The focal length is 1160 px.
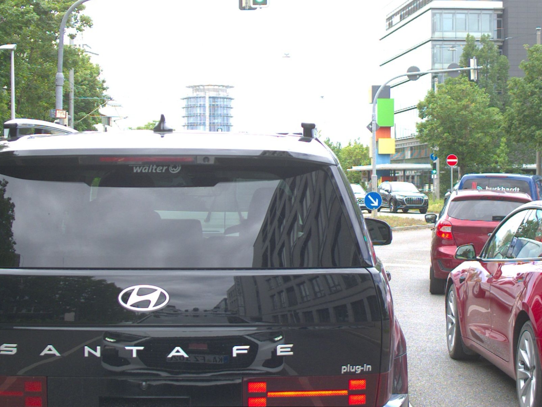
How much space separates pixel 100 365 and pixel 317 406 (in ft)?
2.46

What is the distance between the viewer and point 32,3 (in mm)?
48557

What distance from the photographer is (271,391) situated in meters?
3.64

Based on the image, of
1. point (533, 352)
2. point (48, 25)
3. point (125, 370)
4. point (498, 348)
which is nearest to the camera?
point (125, 370)

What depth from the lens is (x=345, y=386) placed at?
3.81 m

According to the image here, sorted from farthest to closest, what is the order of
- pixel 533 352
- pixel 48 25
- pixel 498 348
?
pixel 48 25, pixel 498 348, pixel 533 352

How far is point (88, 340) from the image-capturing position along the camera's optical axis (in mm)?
3719

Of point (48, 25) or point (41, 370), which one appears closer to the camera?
point (41, 370)

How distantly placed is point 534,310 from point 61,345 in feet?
14.2

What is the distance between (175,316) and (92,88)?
7283 cm

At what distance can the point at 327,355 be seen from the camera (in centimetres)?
381

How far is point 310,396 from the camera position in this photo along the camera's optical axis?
3777mm

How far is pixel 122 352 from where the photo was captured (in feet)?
12.5

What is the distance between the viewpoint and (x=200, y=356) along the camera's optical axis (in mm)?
3767

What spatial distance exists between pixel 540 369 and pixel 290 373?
371 centimetres

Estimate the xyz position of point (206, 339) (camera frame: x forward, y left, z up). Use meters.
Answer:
(3.69, 0.21, -0.43)

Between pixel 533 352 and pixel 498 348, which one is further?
pixel 498 348

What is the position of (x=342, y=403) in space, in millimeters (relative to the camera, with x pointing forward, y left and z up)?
(3869, -239, -660)

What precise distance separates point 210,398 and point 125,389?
0.31 metres

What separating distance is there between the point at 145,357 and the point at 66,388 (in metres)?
0.28

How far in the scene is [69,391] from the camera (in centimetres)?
369

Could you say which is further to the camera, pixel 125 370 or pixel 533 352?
pixel 533 352

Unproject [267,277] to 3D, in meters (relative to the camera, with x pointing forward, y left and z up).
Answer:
(3.79, 0.01, -0.24)
